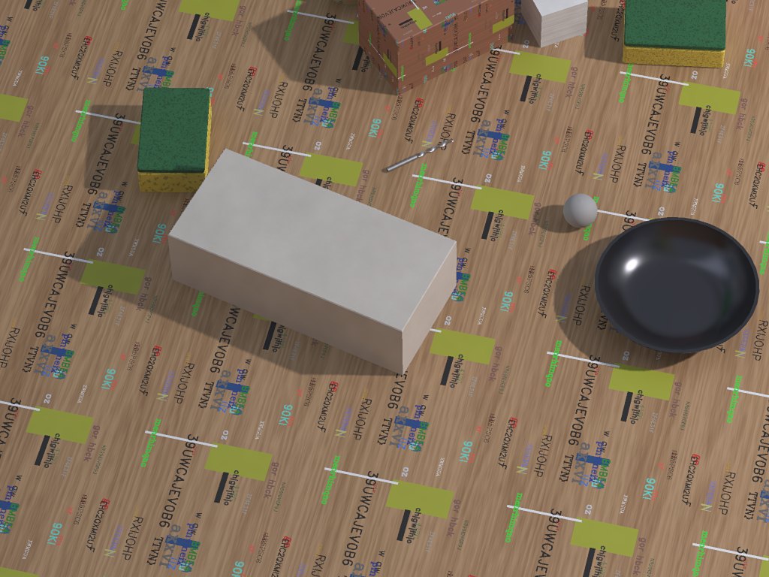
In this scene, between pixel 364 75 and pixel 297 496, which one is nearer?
pixel 297 496

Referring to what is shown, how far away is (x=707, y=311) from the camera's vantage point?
2.783 metres

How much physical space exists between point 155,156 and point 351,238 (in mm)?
208

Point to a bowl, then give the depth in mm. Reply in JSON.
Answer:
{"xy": [677, 285], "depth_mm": 2798}

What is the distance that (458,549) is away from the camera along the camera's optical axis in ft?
8.721

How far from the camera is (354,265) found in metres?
2.736

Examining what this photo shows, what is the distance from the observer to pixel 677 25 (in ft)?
9.595

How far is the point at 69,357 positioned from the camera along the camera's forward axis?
2.769 metres

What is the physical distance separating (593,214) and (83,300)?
44.7 cm

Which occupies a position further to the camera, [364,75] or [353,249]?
[364,75]

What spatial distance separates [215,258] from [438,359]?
0.679 feet

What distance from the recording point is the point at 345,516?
267.7cm

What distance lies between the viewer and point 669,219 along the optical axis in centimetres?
280.7

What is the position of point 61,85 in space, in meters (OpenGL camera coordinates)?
(-0.292, 0.183, -2.935)

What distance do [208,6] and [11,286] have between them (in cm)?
34.9

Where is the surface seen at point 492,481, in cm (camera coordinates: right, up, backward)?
(8.9, -16.0, -269.5)

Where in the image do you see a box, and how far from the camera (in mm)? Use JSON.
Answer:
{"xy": [313, 261], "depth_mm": 2739}

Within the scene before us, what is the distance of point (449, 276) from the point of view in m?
2.771
